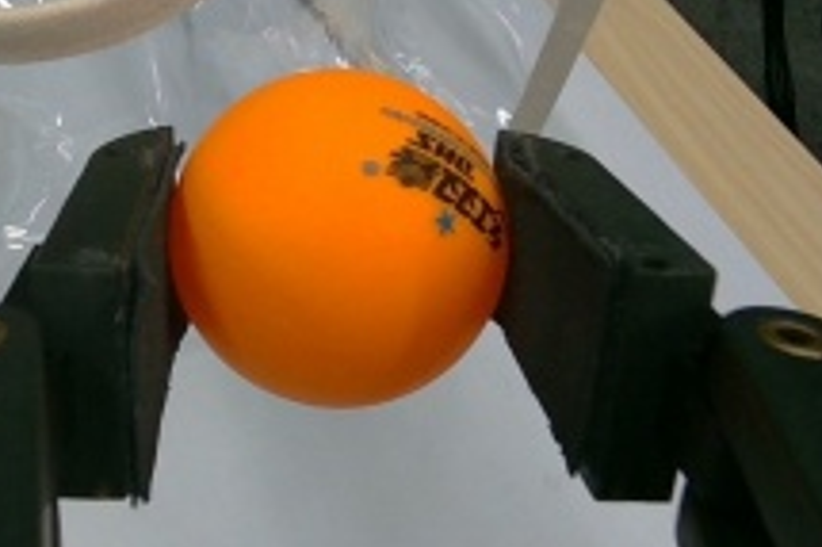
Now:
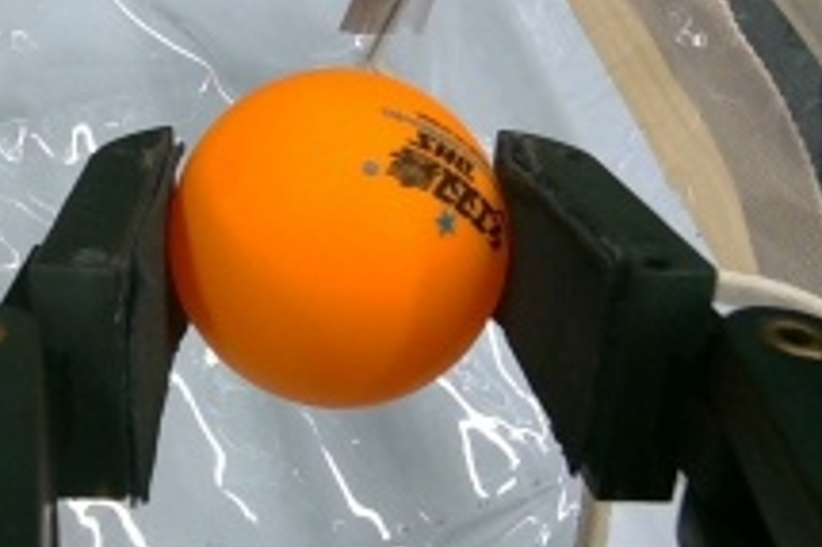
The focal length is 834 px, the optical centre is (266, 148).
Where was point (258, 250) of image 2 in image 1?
moved
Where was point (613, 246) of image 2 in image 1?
on the gripper
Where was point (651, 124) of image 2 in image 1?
out of view
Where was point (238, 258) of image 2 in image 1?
moved
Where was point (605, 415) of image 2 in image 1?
on the gripper
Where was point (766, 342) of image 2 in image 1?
on the gripper
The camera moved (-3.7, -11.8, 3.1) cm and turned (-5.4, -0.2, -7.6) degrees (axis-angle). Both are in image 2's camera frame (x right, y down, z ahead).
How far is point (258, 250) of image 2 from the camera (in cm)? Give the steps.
Same point in image 1: it moved, so can't triangulate
Estimated depth ≈ 8.6 cm
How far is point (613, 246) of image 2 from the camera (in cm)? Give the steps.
Same point in image 1: it moves with the camera, so can't triangulate
Estimated depth ≈ 7.3 cm
